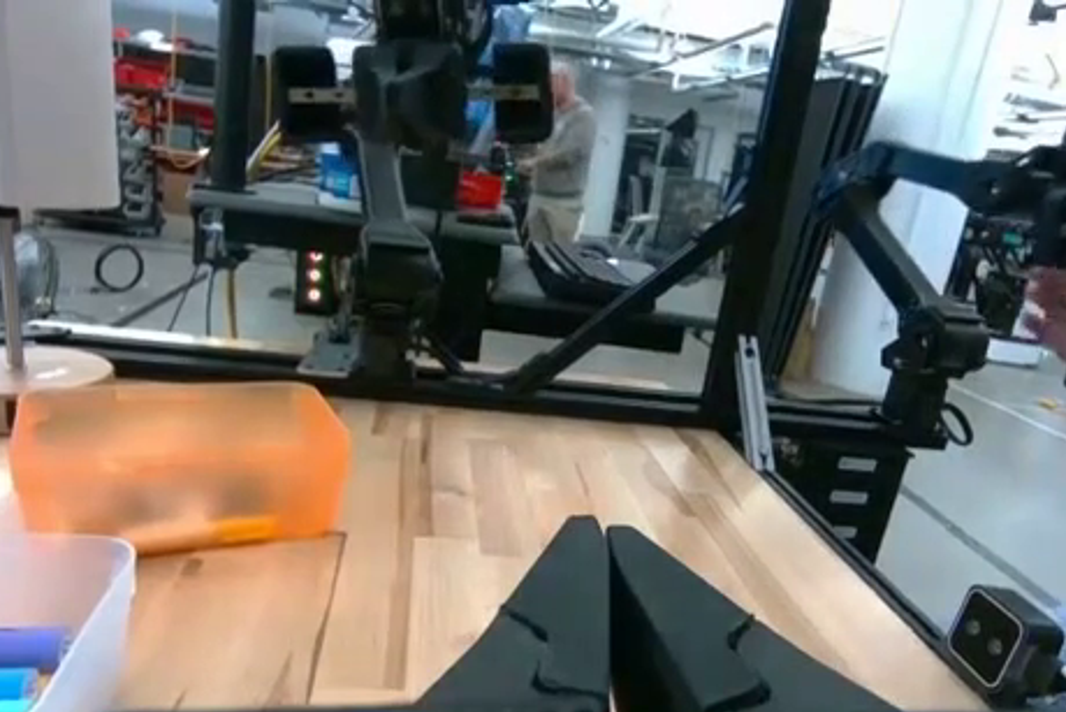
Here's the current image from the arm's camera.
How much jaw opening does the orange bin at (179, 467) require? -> I'd put it at 9.7 cm.
